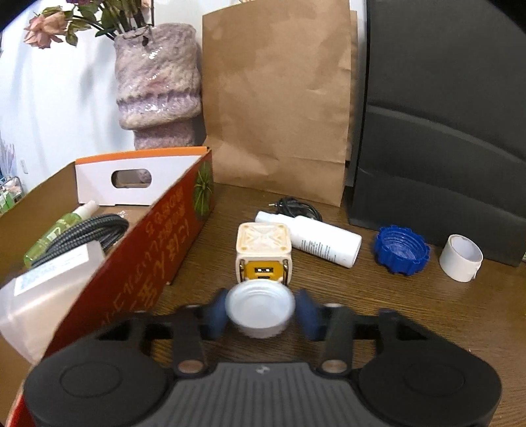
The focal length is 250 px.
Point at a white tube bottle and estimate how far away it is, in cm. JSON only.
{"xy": [322, 243], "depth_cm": 19.4}
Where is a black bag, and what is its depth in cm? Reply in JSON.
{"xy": [436, 125], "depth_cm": 16.9}
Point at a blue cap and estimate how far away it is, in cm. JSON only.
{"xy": [400, 249], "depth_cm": 20.0}
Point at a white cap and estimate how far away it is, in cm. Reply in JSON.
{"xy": [259, 303], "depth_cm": 12.6}
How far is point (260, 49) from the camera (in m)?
0.230
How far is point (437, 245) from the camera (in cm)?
22.3
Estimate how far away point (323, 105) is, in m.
0.239
